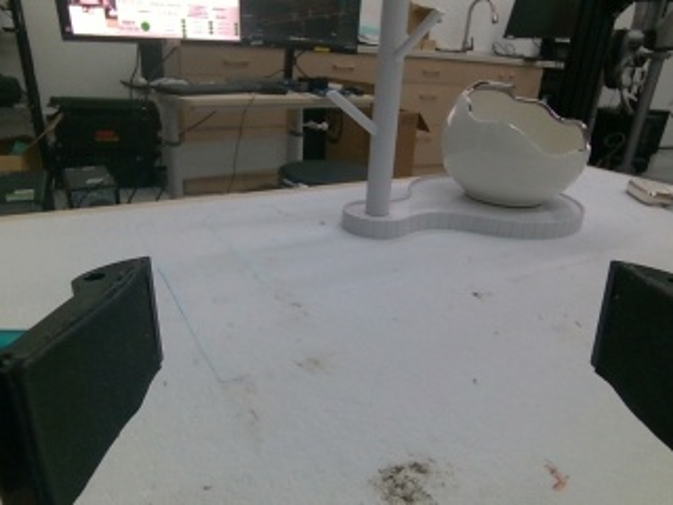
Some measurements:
### Estimate the true distance between pixel [505, 28] and pixel [207, 314]. Round it. Reply in plain English.
Pixel [505, 28] and pixel [207, 314] sit about 3.36 metres from each other.

### Check whether pixel [181, 93] lies at a greater depth than pixel [207, 314]. (Y/N)
Y

### Need depth of pixel [446, 409] from the camera. Round it. Reply in plain English.
Pixel [446, 409] appears at a camera distance of 0.19 metres.

### What distance is pixel [505, 28] from the camera at? Round it. Reply in plain English.
Pixel [505, 28] appears at a camera distance of 3.01 metres.

### How far are pixel [181, 93] and pixel [427, 377] from each other? Round it. Reply in plain English.
The actual distance between pixel [181, 93] and pixel [427, 377] is close to 1.42 metres.

### Is pixel [104, 426] nearer the camera than pixel [427, 377], or is it the reverse? Reply in plain English.
Between pixel [104, 426] and pixel [427, 377], the one that comes first in depth is pixel [104, 426].

### Please report the distance between the lens and pixel [455, 49]. Round it. Reply in plain English.
The depth of pixel [455, 49] is 3.20 metres.

### Next, the distance between pixel [104, 426] and pixel [446, 409]. Round it. Reply in plain English.
A straight line from pixel [104, 426] to pixel [446, 409] would be 0.16 metres long.

